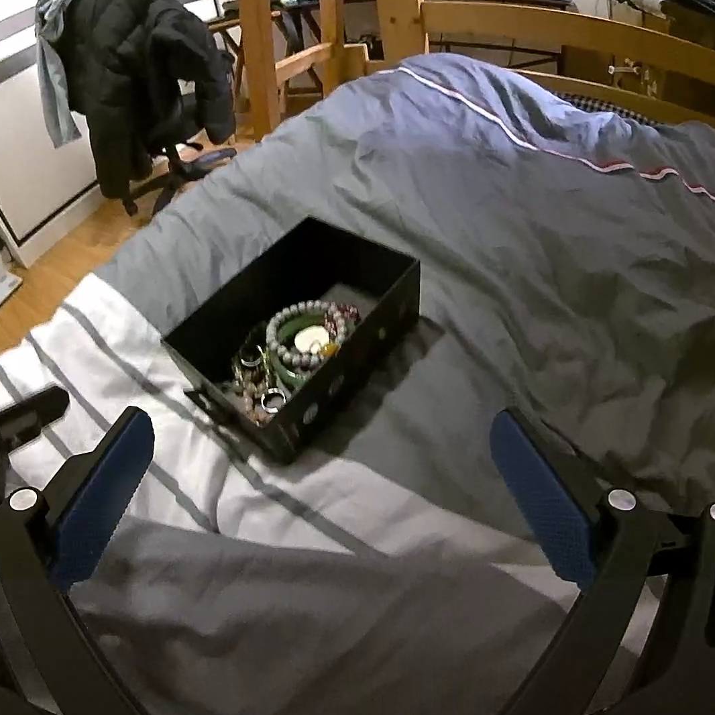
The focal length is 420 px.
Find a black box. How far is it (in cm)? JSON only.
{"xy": [318, 260], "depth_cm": 39.3}
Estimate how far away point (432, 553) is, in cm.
20.6
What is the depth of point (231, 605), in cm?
15.2
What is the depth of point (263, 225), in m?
0.447
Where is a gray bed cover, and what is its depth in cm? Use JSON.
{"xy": [676, 317], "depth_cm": 25.9}
